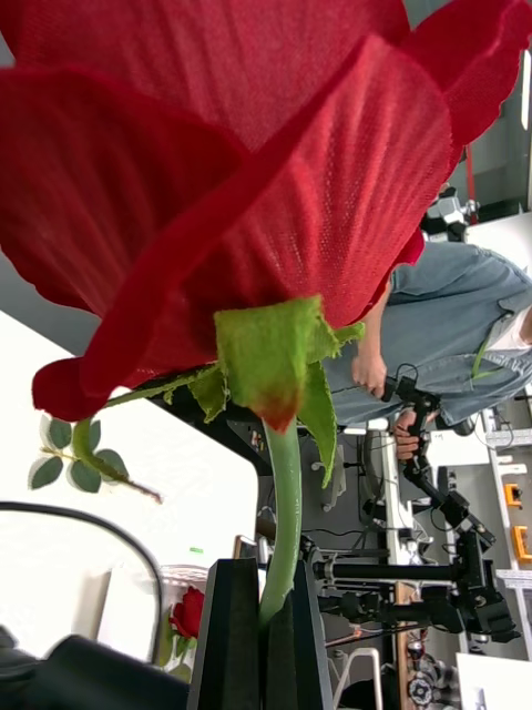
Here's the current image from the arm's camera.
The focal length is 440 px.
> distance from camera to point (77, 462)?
Its depth is about 0.550 m.
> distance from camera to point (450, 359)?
Its depth is about 1.133 m.
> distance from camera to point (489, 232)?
Its depth is about 5.455 m.
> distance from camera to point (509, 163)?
Its depth is about 5.317 m.
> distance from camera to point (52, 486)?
Its depth is about 0.518 m.
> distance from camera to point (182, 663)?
Its depth is about 0.636 m.
